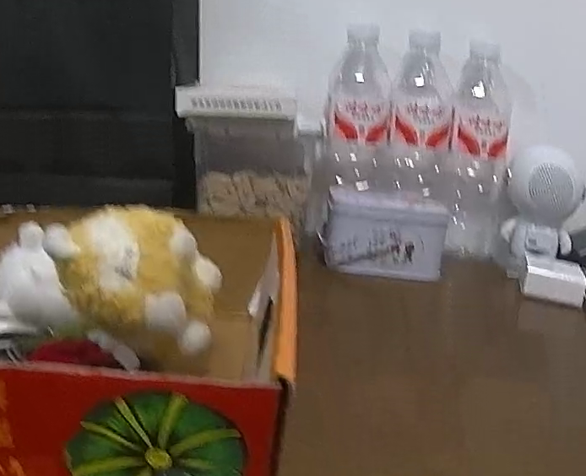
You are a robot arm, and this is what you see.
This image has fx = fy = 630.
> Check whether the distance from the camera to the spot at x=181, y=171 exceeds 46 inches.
nope
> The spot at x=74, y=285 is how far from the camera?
9.4 inches
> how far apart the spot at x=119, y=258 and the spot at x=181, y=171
13.2 inches
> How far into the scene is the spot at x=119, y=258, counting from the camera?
9.3 inches
